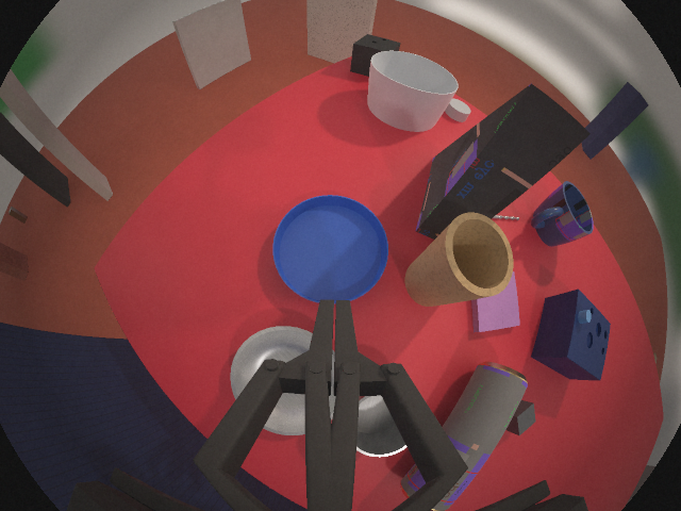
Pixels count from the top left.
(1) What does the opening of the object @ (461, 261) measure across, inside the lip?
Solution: 44 millimetres
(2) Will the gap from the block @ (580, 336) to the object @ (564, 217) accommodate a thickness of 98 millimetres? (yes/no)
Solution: no
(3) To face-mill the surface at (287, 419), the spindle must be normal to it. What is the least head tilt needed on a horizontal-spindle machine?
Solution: 45°
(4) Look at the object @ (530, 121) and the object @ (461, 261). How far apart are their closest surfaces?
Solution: 16 millimetres
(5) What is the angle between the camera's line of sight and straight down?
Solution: 18°
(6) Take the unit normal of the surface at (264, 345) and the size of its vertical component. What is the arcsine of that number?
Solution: 46°
